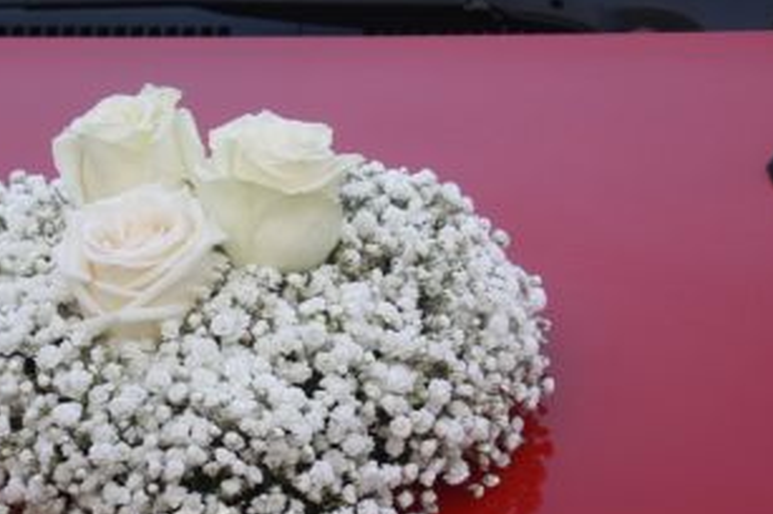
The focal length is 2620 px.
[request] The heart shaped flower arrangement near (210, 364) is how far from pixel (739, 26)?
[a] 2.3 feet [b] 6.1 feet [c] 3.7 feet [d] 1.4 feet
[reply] d
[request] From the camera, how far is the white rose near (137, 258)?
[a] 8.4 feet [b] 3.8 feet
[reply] b
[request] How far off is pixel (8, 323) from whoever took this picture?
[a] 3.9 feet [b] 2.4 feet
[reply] a
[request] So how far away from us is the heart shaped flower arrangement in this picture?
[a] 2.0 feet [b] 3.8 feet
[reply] b
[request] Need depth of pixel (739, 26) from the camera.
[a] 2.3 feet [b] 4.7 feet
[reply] b
